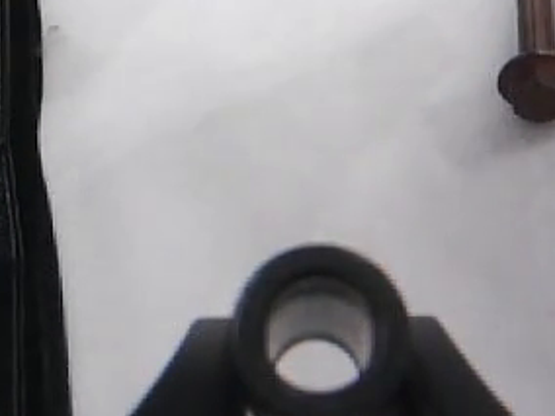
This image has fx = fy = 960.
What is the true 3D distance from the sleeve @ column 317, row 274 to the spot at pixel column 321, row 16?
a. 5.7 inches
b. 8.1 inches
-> b
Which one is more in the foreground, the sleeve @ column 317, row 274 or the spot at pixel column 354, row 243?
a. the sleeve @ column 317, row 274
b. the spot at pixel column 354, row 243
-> a
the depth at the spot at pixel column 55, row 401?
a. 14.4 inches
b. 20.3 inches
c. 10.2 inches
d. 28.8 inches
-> c
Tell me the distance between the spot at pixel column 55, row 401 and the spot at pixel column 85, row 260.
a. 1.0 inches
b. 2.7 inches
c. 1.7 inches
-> c
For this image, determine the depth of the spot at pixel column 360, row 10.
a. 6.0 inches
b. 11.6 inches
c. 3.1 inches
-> b
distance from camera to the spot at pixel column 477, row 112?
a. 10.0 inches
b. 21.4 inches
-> a
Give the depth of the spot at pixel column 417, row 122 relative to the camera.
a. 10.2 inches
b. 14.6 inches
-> a
